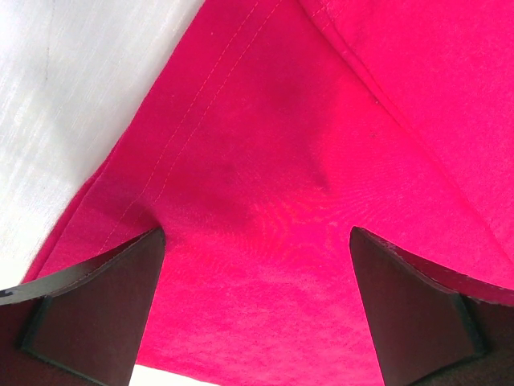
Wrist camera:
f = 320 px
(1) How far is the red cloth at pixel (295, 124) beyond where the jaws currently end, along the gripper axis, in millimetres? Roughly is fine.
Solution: 26 mm.
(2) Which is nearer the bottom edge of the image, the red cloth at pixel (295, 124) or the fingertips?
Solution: The fingertips.
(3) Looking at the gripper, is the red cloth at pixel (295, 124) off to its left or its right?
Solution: Right.
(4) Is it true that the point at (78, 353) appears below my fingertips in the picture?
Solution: Yes.
